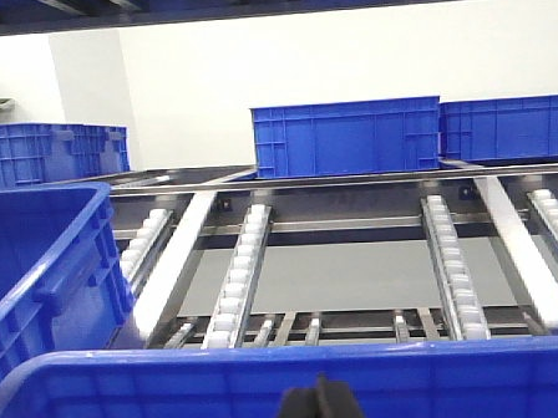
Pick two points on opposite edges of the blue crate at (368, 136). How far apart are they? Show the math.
Physical size ≈ 39.1 cm
Opposite edges: (255, 144), (438, 132)
Apparent size = √((438 − 255)² + (144 − 132)²) = 183 px
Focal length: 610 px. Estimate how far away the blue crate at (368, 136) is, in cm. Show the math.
Distance = focal length × physical size / apparent size = 610 × 39.1 / 183 = 130.3 cm
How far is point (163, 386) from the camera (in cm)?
41.7
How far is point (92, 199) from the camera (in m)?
0.657
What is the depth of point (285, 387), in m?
0.412
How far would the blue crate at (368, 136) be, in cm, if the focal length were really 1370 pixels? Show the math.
Distance = focal length × physical size / apparent size = 1370 × 39.1 / 183 = 292.7 cm
